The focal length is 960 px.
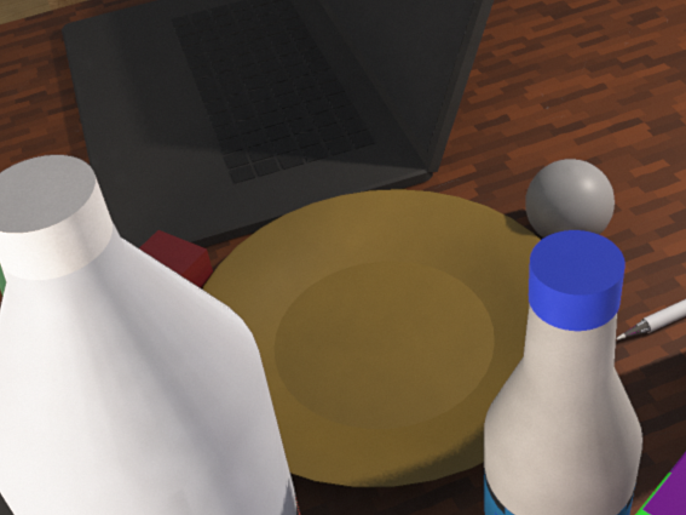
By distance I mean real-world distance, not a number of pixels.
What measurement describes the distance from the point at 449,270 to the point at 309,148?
0.165 meters

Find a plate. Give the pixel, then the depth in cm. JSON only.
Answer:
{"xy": [382, 330], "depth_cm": 60.4}

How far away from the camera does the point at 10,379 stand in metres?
0.258

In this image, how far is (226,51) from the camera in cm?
84.7

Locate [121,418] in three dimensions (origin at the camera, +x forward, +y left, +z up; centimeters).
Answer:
(25.5, 5.9, -4.3)

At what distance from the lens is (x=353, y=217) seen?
663mm

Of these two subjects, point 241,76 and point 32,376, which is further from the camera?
point 241,76

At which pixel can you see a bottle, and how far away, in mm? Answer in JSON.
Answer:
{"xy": [564, 406], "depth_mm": 340}

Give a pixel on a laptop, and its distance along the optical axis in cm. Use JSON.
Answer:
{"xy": [275, 91], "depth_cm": 79.2}

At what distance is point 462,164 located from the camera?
71.9 centimetres

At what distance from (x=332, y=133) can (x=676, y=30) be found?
12.39 inches

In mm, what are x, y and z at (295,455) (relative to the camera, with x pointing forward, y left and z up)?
(526, 26, -108)

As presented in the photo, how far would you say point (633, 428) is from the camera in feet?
1.186

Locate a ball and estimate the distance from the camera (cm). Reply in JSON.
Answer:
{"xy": [569, 199], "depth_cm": 60.7}

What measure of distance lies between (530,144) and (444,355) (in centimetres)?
21.8

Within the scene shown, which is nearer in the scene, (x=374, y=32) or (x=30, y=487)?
(x=30, y=487)

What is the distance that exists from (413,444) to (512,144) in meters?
0.286

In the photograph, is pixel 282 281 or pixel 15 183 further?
pixel 282 281

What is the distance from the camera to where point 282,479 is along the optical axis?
31.9cm

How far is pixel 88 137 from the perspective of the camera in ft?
2.542

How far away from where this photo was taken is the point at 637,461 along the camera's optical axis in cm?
36.4
